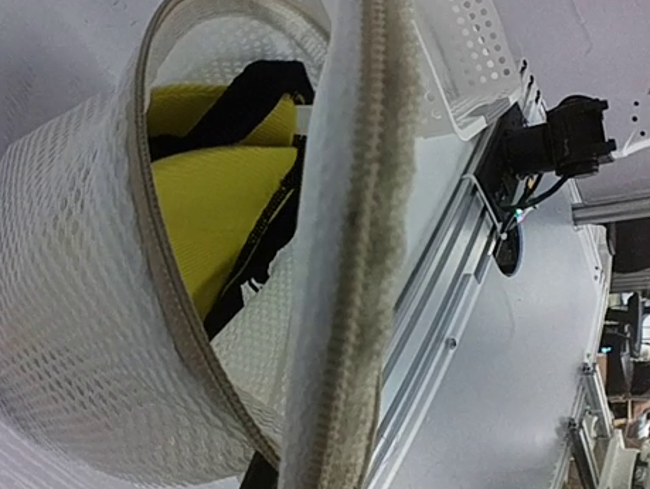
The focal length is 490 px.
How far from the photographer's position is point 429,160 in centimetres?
49.1

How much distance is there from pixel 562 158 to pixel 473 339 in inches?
9.06

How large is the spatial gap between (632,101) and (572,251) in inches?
15.67

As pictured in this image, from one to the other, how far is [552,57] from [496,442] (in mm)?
550

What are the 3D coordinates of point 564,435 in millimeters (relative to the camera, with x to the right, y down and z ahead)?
(412, 335, 726)

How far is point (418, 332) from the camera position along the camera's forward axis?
0.433 meters

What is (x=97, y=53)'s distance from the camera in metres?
0.253

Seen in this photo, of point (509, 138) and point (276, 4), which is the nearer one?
point (276, 4)

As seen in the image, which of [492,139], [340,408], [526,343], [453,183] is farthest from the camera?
[526,343]

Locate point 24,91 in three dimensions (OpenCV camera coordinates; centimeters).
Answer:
(-16.5, -8.2, 22.1)

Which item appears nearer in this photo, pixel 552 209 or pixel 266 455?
pixel 266 455

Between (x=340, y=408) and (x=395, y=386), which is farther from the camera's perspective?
(x=395, y=386)

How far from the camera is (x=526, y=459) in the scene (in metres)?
0.606

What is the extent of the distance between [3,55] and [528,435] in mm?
721

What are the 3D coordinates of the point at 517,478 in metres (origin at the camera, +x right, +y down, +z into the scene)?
(0.267, 0.326, 0.585)

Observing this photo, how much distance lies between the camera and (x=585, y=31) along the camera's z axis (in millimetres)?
588

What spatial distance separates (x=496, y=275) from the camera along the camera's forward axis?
55.5 cm

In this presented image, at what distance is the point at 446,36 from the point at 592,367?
653 mm

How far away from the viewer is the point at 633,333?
2369 mm

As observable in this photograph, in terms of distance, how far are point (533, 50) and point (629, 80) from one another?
0.525 feet

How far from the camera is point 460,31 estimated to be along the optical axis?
0.514 meters

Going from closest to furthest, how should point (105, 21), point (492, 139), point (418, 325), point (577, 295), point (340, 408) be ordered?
point (340, 408) < point (105, 21) < point (418, 325) < point (492, 139) < point (577, 295)

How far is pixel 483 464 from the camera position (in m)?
0.515
